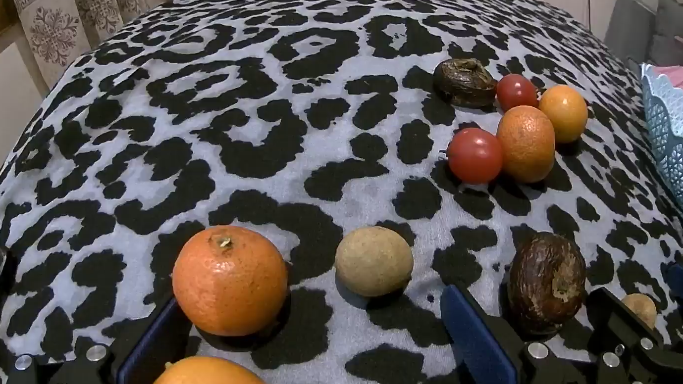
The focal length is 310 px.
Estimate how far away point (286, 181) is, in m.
0.14
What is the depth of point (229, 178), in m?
0.14
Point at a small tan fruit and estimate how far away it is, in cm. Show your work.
Pixel: (374, 260)
Edge pixels: (335, 268), (412, 254)
Apparent size = √((412 - 335)² + (268 - 254)²) = 78 px
True size ≈ 2.7 cm
Distance from the camera = focal length · true size / apparent size = 310 · 2.7 / 78 = 10.7 cm
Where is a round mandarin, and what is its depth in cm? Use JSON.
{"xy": [229, 279], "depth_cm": 8.5}
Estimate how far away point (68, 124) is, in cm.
16.1
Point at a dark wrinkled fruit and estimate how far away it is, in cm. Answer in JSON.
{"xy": [546, 281], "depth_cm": 8.6}
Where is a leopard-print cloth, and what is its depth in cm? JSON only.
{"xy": [240, 120], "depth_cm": 16.9}
